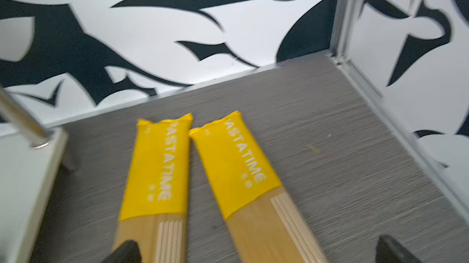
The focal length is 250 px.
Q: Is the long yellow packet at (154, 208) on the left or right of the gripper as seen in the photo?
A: left
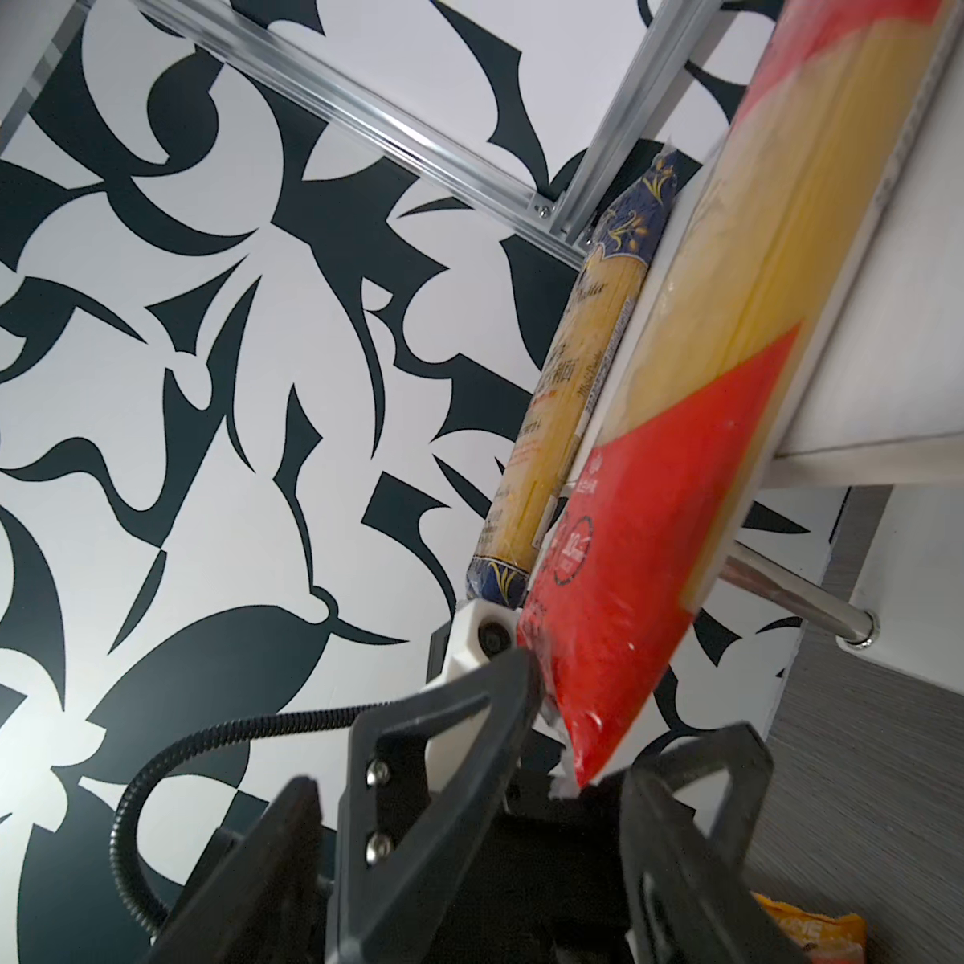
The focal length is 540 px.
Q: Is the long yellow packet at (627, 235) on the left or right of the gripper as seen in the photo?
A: right
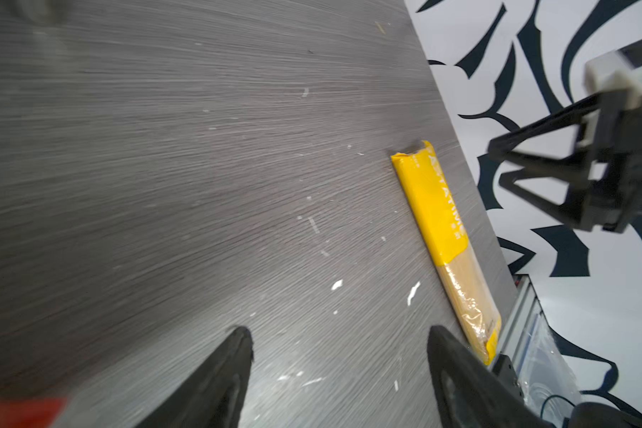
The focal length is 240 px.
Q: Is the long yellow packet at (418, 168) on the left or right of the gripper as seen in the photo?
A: right
